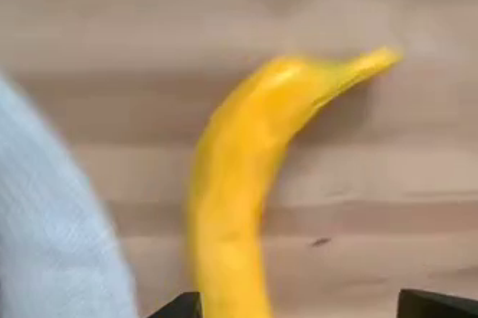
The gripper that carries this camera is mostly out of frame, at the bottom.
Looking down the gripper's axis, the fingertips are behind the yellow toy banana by 4.1 inches.
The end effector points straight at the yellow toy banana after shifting 0.1 inches to the left and 1.6 inches up.
